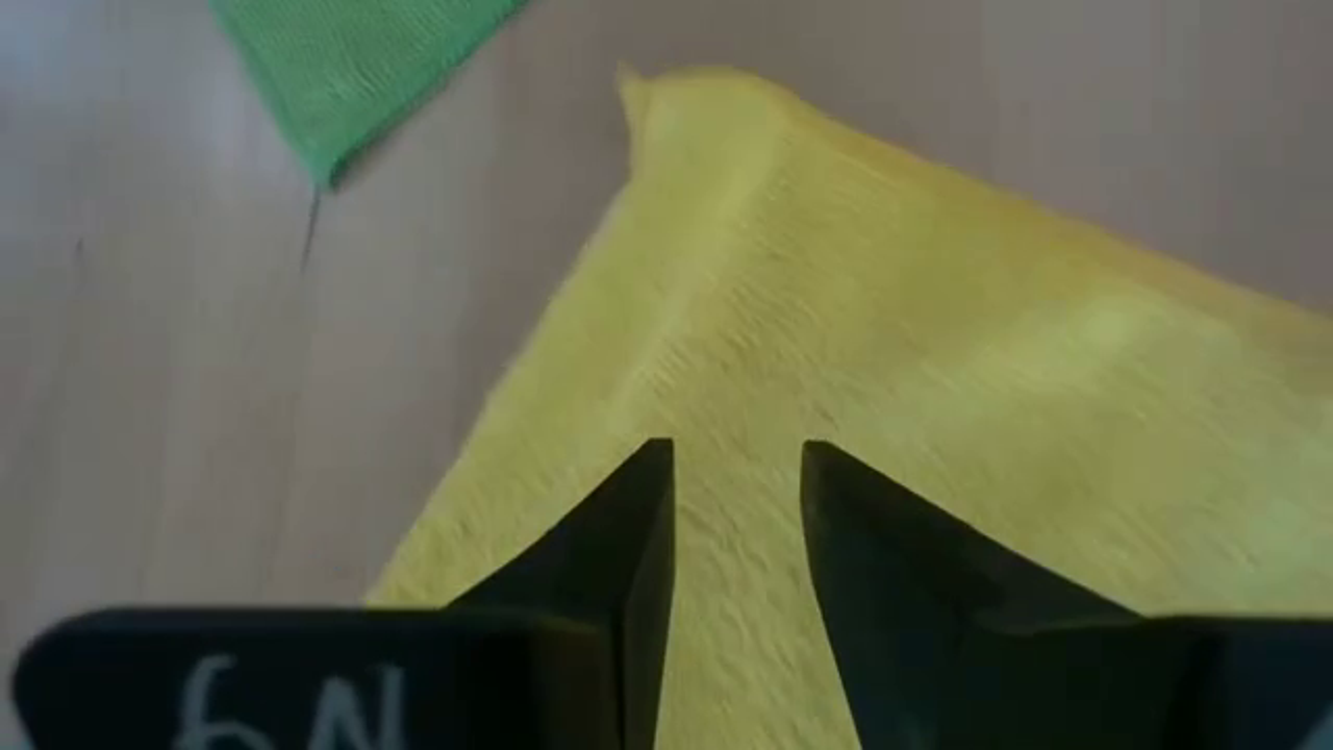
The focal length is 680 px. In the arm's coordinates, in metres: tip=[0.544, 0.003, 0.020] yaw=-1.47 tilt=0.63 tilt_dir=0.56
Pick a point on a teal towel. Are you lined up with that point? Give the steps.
Teal towel: pixel (348, 59)
Going straight down, the gripper lands at: (759, 491)
Gap right in the image: about -0.106 m
Gap up in the image: about 0.113 m
Image right, in the arm's axes = (cos(yaw), sin(yaw)) = (cos(-1.47), sin(-1.47)) = (0.101, -0.995)
Image up, in the arm's axes = (-sin(yaw), cos(yaw)) = (0.995, 0.101)
Move = gap right * image right + gap up * image up = -0.106 * (0.101, -0.995) + 0.113 * (0.995, 0.101) = (0.102, 0.117) m
Target = tip + move = (0.544, 0.003) + (0.102, 0.117) = (0.646, 0.120) m
Distance to move = sqrt(0.102^2 + 0.117^2) = 0.155 m
Lined up (within 0.02 m)? 0.155 >= 0.02, so no
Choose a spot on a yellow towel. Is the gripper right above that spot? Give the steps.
Yellow towel: pixel (817, 292)
Going straight down, the gripper lands at: (759, 491)
Gap right in the image: about 0.013 m
Gap up in the image: about 0.039 m
Image right, in the arm's axes = (cos(yaw), sin(yaw)) = (cos(-1.47), sin(-1.47)) = (0.101, -0.995)
Image up, in the arm's axes = (-sin(yaw), cos(yaw)) = (0.995, 0.101)
Move = gap right * image right + gap up * image up = 0.013 * (0.101, -0.995) + 0.039 * (0.995, 0.101) = (0.040, -0.009) m
Target = tip + move = (0.544, 0.003) + (0.040, -0.009) = (0.584, -0.006) m
Distance to move = sqrt(0.040^2 + (-0.009)^2) = 0.041 m
Lined up (within 0.02 m)? 0.041 >= 0.02, so no
